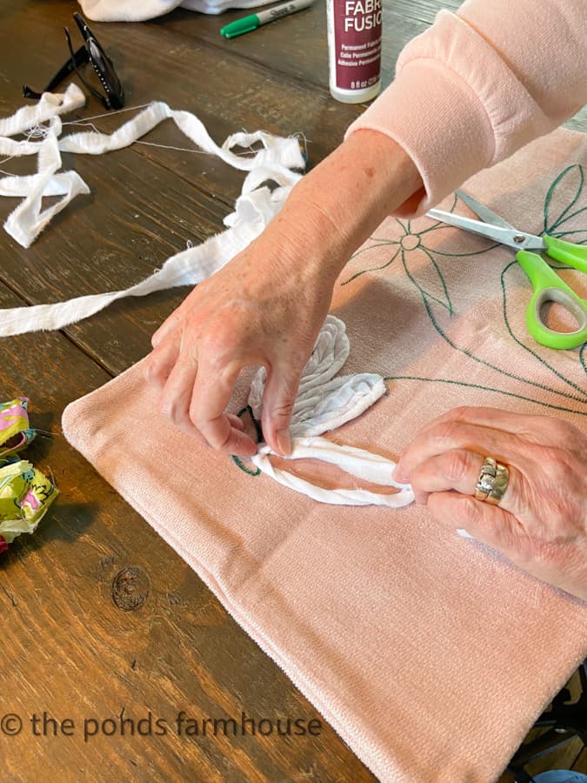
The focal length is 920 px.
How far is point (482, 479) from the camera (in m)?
0.428
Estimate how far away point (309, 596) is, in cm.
45.1
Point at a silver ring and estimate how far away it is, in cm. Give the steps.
Location: (491, 481)
Opposite edges: (488, 502), (496, 460)
Size in the image = sqrt((496 - 488)**2 + (502 - 460)**2) = 43 px
Physical size ~ 2.0 cm
Depth = focal length * physical size / size in the image = 920 * 2.0 / 43 = 42.8 cm
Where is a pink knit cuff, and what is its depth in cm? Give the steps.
Location: (453, 107)
Opposite edges: (450, 192), (456, 16)
Size in the image = sqrt((456 - 450)**2 + (192 - 16)**2) = 176 px
Physical size ~ 9.6 cm
Depth = focal length * physical size / size in the image = 920 * 9.6 / 176 = 50.2 cm
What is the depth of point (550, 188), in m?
0.624
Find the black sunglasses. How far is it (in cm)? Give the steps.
Location: (97, 65)
Opposite edges: (63, 29), (123, 99)
Size in the image = sqrt((123 - 63)**2 + (99 - 29)**2) = 92 px
Physical size ~ 7.6 cm
Depth = focal length * physical size / size in the image = 920 * 7.6 / 92 = 76.0 cm
